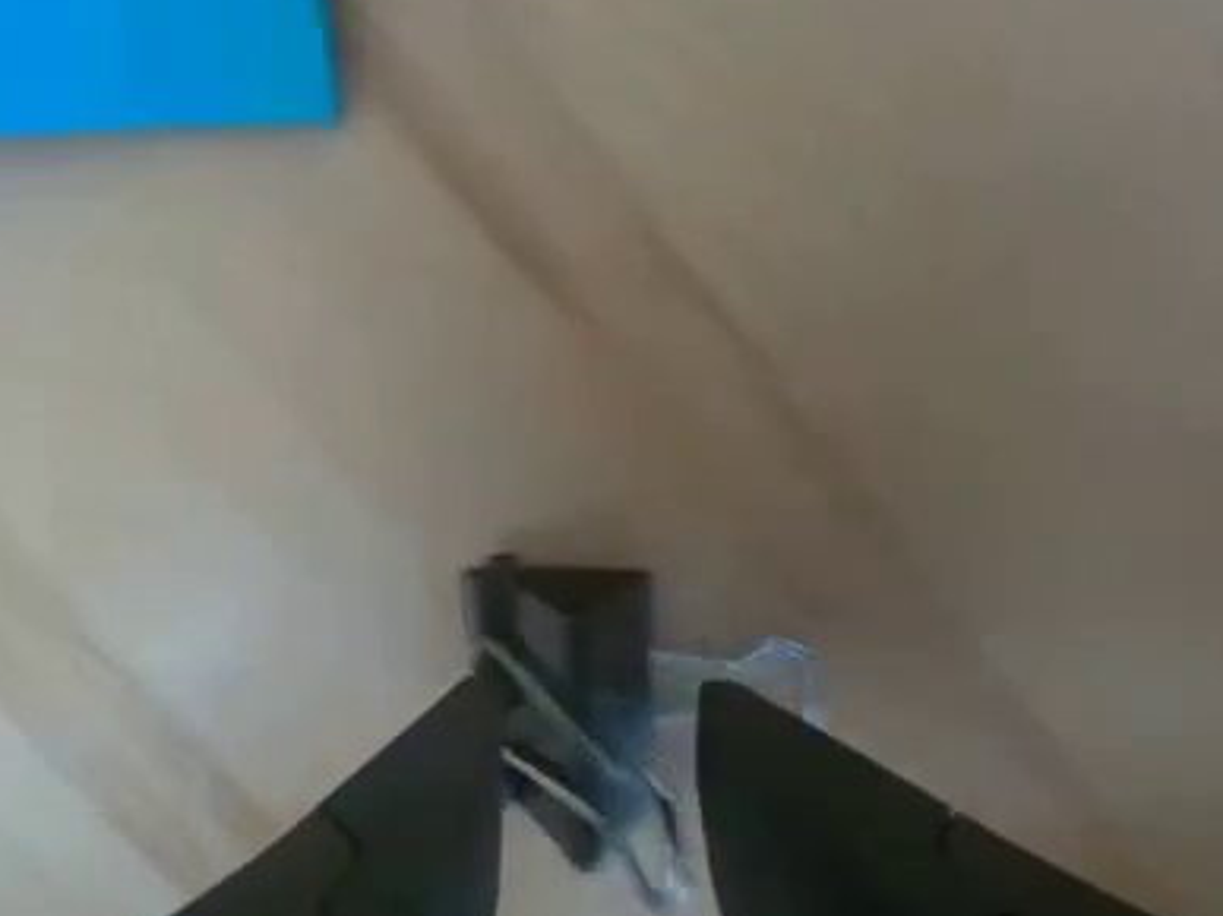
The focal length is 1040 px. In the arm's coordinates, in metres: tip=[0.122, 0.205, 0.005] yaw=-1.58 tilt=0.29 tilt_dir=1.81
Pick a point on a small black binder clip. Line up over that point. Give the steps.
Small black binder clip: pixel (567, 661)
Where the gripper would land: (634, 689)
Offset right in the picture ~ -0.007 m
Offset up in the picture ~ 0.004 m
Picture right, in the arm's axes = (cos(yaw), sin(yaw)) = (cos(-1.58), sin(-1.58)) = (-0.009, -1.000)
Picture up, in the arm's axes = (-sin(yaw), cos(yaw)) = (1.000, -0.009)
Move = offset right * picture right + offset up * picture up = -0.007 * (-0.009, -1.000) + 0.004 * (1.000, -0.009) = (0.004, 0.007) m
Target = tip + move = (0.122, 0.205) + (0.004, 0.007) = (0.126, 0.212) m
Length of the move = sqrt(0.004**2 + 0.007**2) = 0.008 m
Already lined up (within 0.02 m)? 0.008 < 0.02, so yes
